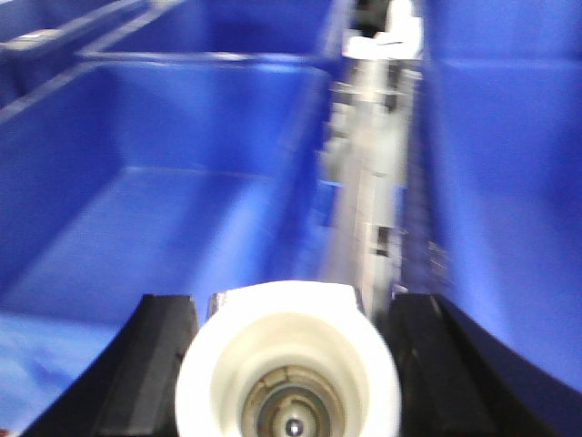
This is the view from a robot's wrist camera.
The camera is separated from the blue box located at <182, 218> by 0.551 meters.
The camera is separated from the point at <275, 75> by 0.567 meters.
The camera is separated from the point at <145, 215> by 0.568 meters.
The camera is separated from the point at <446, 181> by 0.344 meters.
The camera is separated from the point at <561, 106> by 0.519 meters.
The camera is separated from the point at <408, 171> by 0.614 meters.
